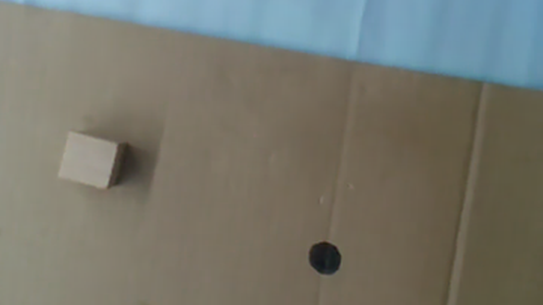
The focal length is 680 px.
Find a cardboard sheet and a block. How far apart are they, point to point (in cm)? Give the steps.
Cardboard sheet: pixel (62, 292), depth: about 44.6 cm
Block: pixel (92, 154), depth: about 41.1 cm
Offset in the image plane: about 9.3 cm
Depth offset = 44.6 - 41.1 = 3.5 cm
Straight-line distance = sqrt(offset in the image plane^2 + depth offset^2) = sqrt(9.3^2 + 3.5^2) = 9.9 cm
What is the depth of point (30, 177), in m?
0.44
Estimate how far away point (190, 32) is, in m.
0.44
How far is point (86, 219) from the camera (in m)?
0.44
